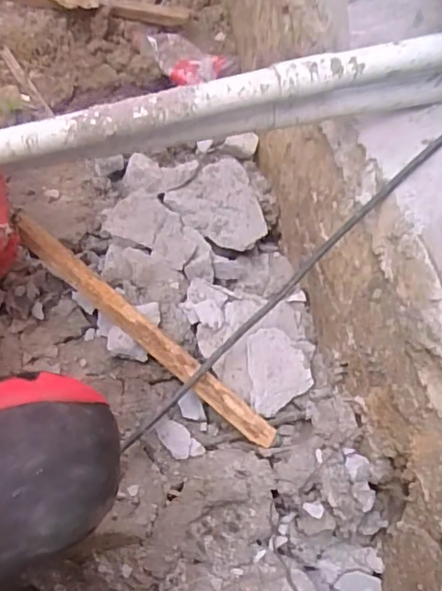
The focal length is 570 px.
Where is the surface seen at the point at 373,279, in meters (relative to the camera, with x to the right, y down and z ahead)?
(0.161, -0.014, 0.638)

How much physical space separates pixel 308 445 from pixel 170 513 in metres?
0.175

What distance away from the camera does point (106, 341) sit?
2.272ft

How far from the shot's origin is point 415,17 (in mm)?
669

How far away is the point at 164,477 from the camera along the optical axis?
0.655 m

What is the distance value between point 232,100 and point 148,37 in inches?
24.35

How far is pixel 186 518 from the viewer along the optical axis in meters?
0.624

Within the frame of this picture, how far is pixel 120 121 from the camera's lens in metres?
0.545

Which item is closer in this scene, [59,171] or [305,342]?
[305,342]

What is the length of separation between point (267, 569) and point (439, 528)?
18.7 cm

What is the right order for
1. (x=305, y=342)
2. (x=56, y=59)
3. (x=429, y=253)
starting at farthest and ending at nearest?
(x=56, y=59), (x=305, y=342), (x=429, y=253)

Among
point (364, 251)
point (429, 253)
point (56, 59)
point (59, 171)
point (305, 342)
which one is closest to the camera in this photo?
point (429, 253)

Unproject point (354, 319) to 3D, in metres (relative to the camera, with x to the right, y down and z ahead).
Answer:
(0.153, 0.031, 0.681)

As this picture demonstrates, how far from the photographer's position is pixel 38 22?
1.103 meters

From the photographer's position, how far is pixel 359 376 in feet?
2.224

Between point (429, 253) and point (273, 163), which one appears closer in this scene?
point (429, 253)

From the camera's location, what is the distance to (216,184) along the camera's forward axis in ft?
2.743

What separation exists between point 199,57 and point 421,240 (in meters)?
0.639

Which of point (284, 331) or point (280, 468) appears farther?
point (284, 331)

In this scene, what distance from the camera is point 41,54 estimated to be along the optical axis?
3.370ft

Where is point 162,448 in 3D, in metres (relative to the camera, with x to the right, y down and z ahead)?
(-0.071, 0.185, 0.667)

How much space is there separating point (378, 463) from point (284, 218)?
399 millimetres

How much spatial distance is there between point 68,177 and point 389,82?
0.472 metres
